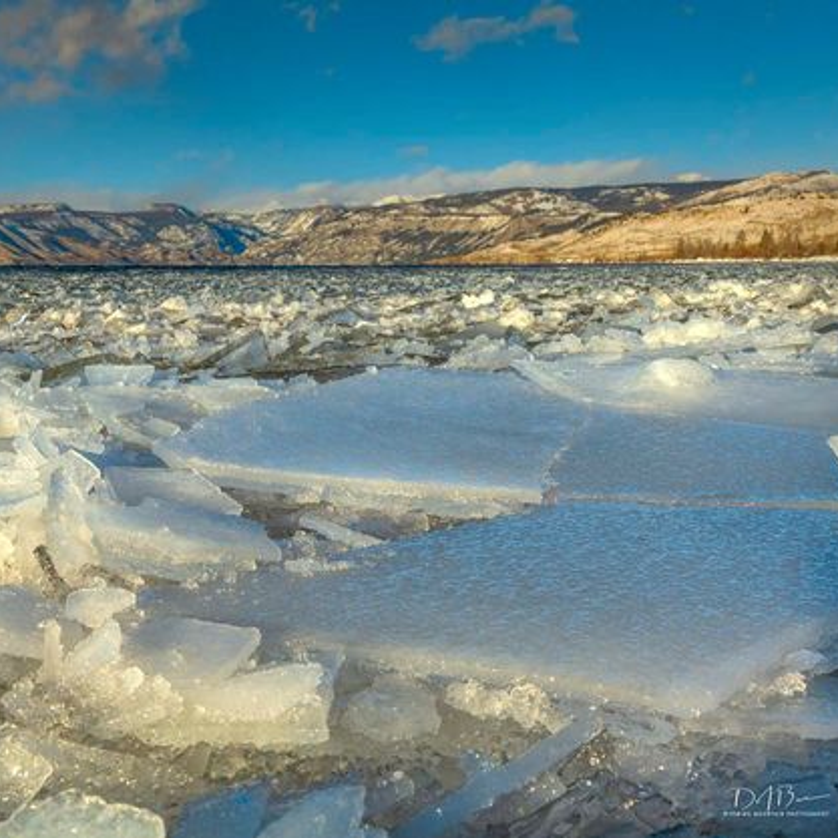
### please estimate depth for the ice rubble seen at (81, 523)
About 254.8 centimetres

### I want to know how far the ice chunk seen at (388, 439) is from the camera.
About 338.9 centimetres

